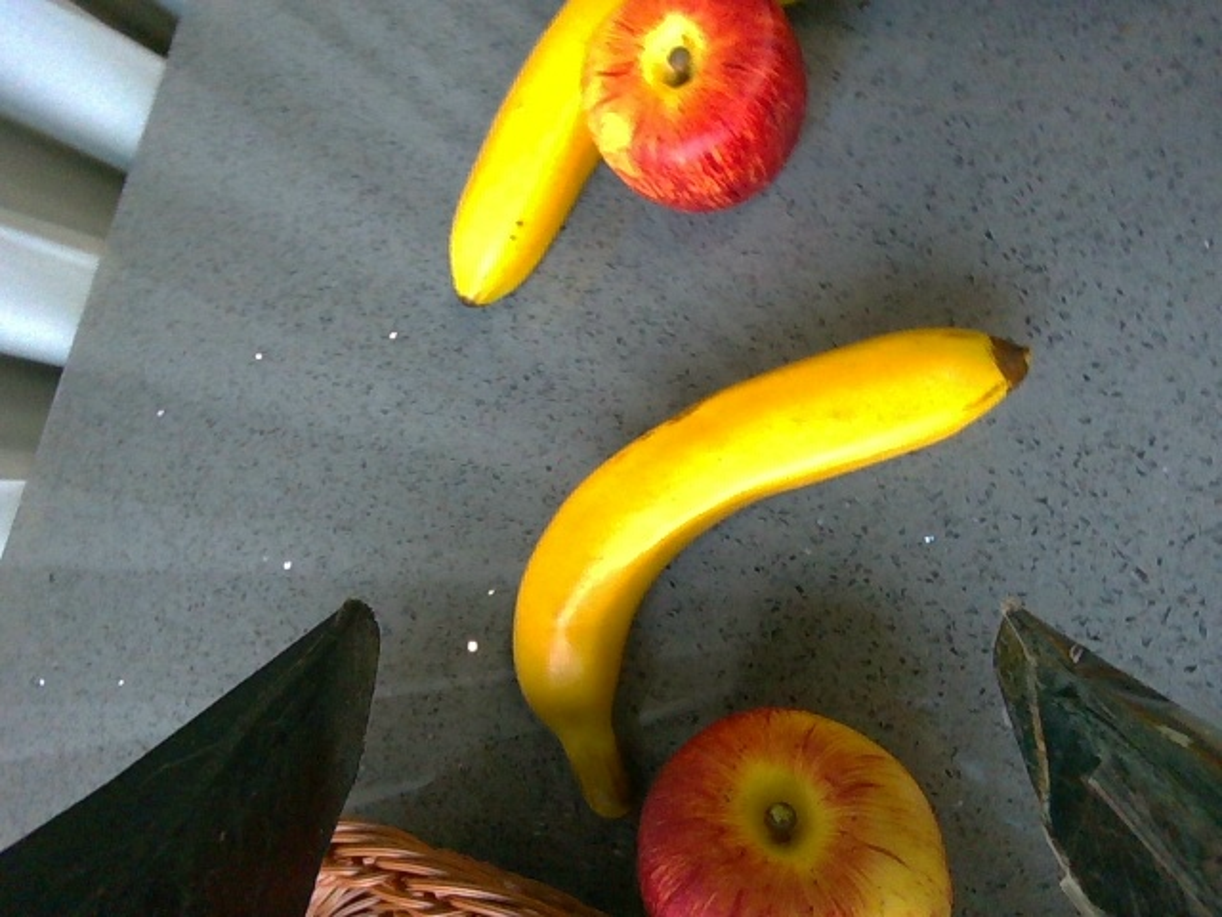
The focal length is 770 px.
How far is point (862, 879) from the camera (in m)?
0.163
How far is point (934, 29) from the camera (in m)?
0.252
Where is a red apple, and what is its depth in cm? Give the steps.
Position in the image: (778, 816)
Opposite edges: (642, 812), (932, 812)
Apparent size = 932 - 642 = 290 px
Actual size ~ 6.9 cm
Depth = focal length * actual size / apparent size = 770 * 6.9 / 290 = 18.3 cm
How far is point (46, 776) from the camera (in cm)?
40.8
